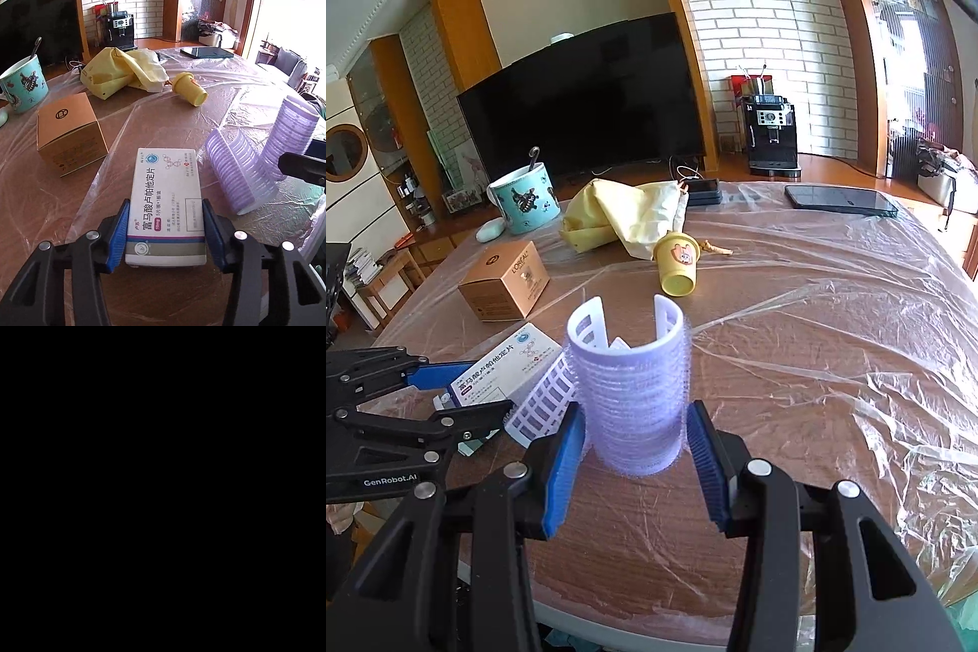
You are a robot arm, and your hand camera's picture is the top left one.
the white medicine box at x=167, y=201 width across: 0.048 metres
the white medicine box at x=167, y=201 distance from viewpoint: 0.110 metres
